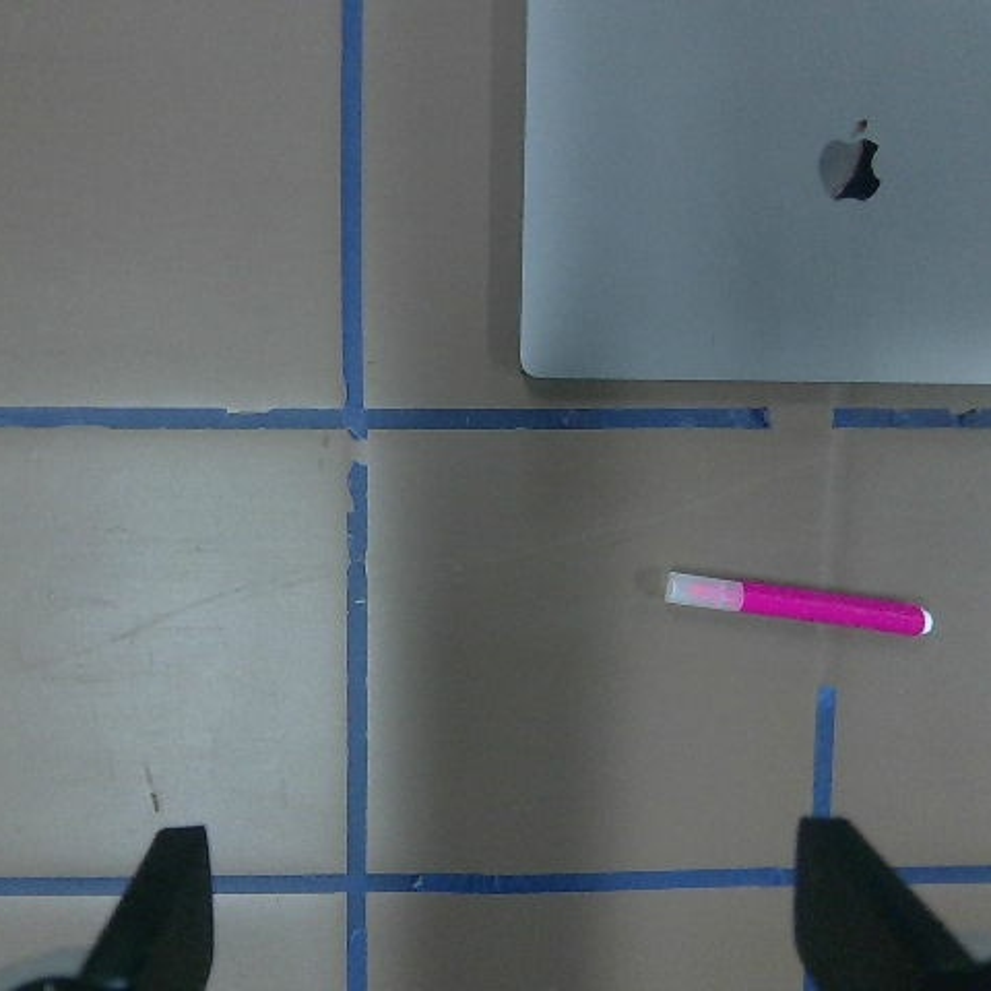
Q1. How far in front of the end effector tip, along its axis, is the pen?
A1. 31.7 centimeters

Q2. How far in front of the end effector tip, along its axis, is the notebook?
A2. 31.9 centimeters

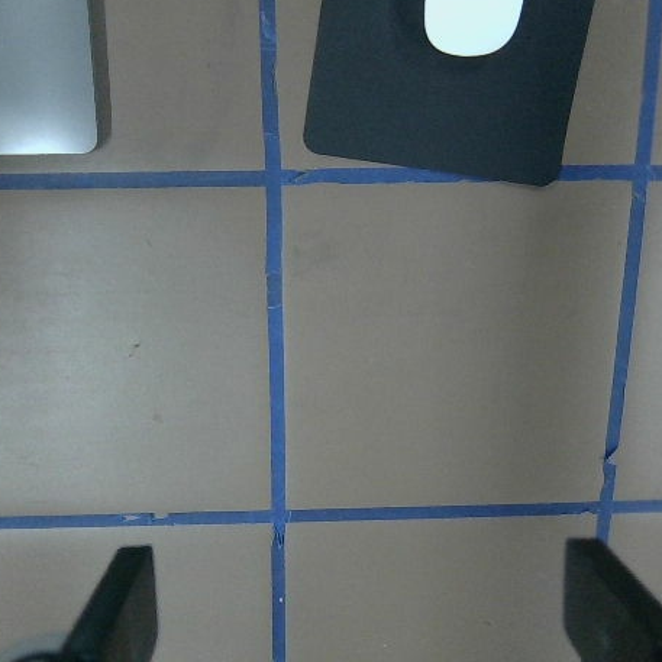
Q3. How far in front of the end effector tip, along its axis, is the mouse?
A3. 26.4 centimeters

